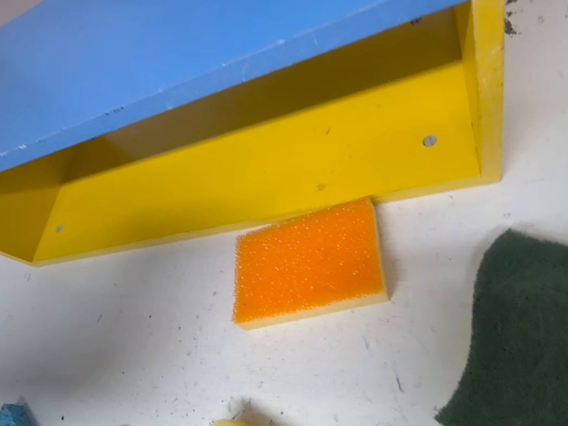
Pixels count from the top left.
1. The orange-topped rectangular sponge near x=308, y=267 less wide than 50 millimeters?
No
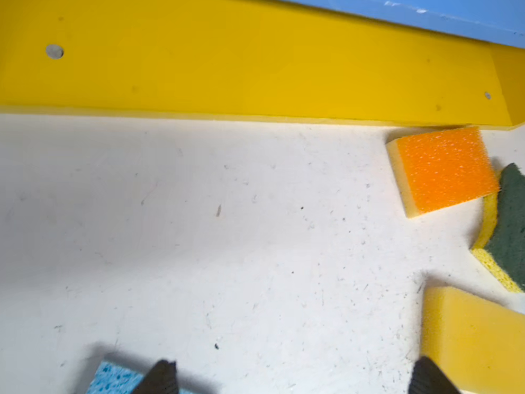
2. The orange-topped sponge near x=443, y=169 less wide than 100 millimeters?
Yes
